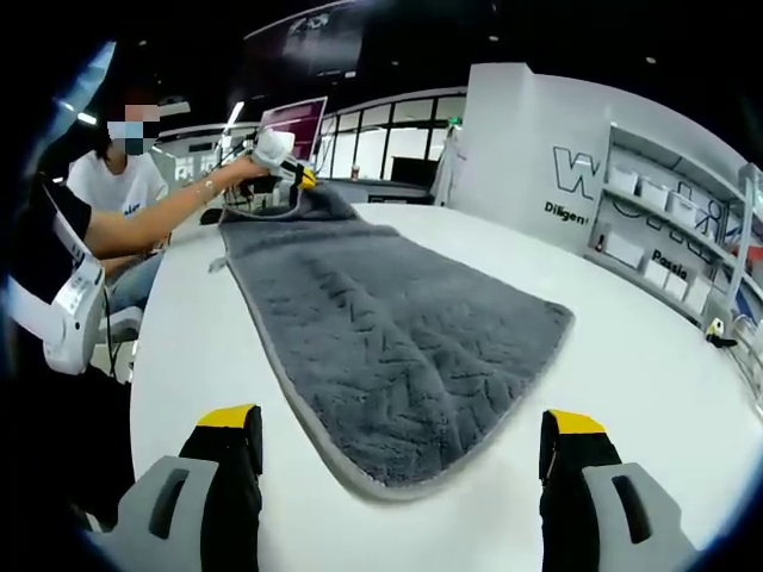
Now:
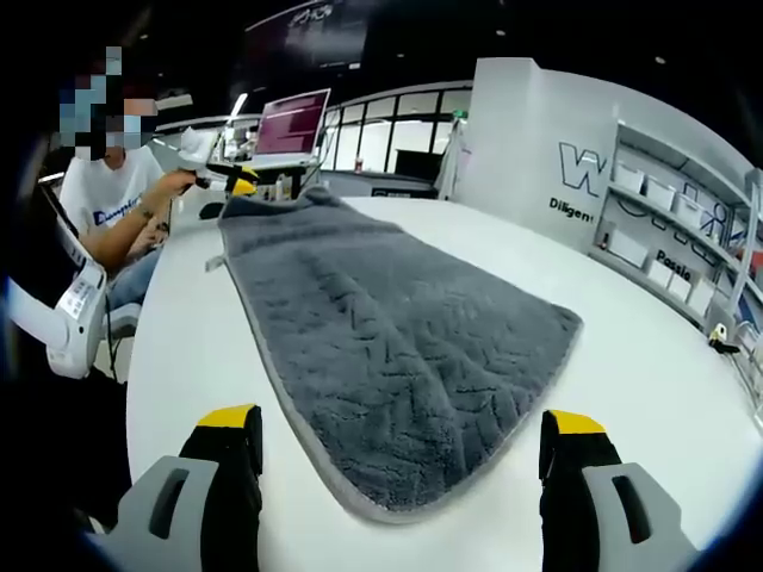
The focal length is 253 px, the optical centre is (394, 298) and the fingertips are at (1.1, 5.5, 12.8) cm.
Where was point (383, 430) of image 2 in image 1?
[381, 412]
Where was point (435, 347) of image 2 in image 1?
[430, 338]
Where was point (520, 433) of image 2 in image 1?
[513, 415]
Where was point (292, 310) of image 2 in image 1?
[294, 306]
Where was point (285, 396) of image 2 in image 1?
[287, 381]
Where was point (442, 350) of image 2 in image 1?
[437, 341]
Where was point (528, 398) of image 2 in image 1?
[521, 384]
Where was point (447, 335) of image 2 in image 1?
[442, 329]
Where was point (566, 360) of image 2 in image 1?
[558, 350]
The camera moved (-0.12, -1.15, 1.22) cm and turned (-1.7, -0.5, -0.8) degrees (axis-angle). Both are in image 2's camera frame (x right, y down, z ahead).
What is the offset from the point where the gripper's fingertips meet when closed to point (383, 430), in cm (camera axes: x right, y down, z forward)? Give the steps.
Same point in image 1: (381, 412)
Lens distortion: too large to triangulate
Estimated depth ≈ 12.5 cm
Right of the camera ≈ -0.6 cm
Down from the camera ≈ 7.3 cm
Offset = (right, down, depth) - fingertips = (-0.6, 7.3, 12.5) - (1.1, 5.5, 12.8) = (-1.7, 1.8, -0.3) cm
Between the fingers? maybe
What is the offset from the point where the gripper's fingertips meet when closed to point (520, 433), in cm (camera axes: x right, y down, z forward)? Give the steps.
Same point in image 1: (513, 415)
Lens distortion: too large to triangulate
Estimated depth ≈ 13.6 cm
Right of the camera ≈ 8.4 cm
Down from the camera ≈ 9.0 cm
Offset = (right, down, depth) - fingertips = (8.4, 9.0, 13.6) - (1.1, 5.5, 12.8) = (7.3, 3.5, 0.8) cm
Between the fingers? no
